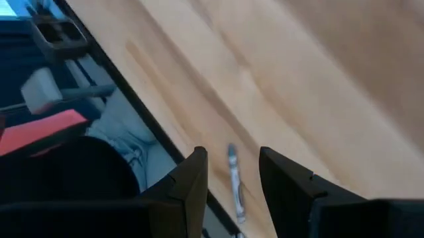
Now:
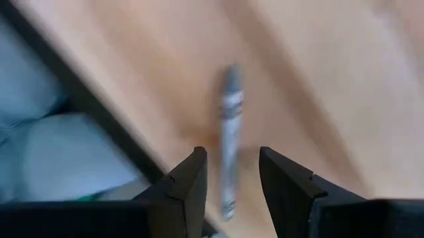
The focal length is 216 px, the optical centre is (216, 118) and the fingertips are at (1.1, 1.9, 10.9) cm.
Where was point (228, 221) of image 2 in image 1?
[242, 223]
